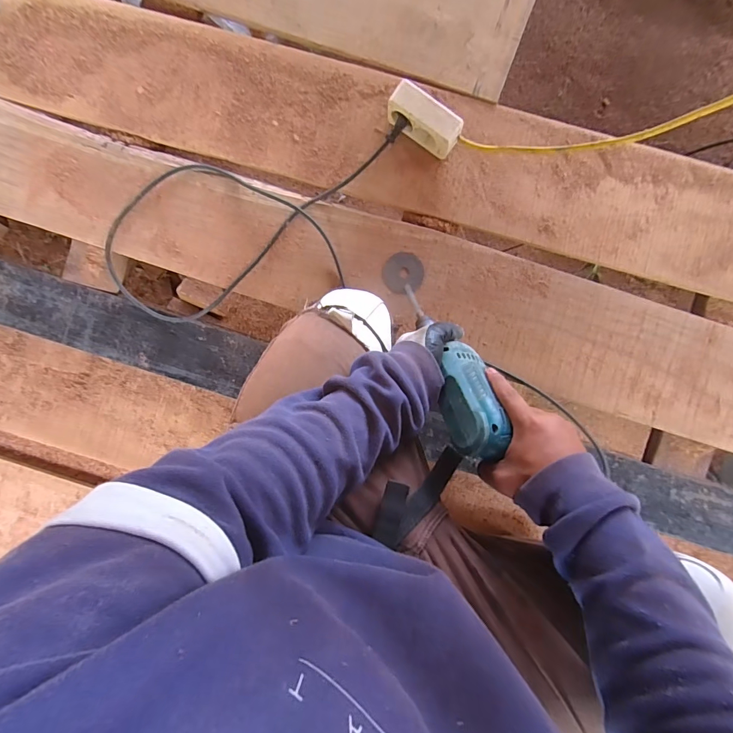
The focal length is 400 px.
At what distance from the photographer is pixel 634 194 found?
0.631 metres

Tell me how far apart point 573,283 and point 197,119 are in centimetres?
64.9

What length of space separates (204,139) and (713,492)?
0.986 metres

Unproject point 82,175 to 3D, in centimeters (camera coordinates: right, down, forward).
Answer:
(-44.7, -30.1, 63.0)

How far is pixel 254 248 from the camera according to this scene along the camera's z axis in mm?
628

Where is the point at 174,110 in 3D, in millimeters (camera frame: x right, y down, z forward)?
(-308, -410, 641)

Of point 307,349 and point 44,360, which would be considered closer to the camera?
point 307,349

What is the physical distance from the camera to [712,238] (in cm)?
63.3

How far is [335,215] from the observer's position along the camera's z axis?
2.044 ft

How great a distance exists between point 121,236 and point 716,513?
1.037 meters

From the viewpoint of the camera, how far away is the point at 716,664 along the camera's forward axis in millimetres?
270

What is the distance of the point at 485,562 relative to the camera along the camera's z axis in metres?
0.398

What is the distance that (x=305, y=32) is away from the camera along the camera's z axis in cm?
63.5

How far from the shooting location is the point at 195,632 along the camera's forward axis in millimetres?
158

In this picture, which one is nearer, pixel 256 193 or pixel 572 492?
pixel 572 492

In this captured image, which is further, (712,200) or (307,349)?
(712,200)

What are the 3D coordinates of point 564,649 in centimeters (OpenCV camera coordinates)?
(17.4, 24.9, 35.2)

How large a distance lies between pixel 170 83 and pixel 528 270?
25.28 inches

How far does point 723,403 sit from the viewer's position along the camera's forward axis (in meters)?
0.630

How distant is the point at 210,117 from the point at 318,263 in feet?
0.960

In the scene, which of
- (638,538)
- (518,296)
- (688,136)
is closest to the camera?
(638,538)

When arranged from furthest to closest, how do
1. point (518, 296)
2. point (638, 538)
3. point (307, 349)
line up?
point (518, 296) > point (307, 349) > point (638, 538)

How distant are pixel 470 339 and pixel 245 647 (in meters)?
0.529
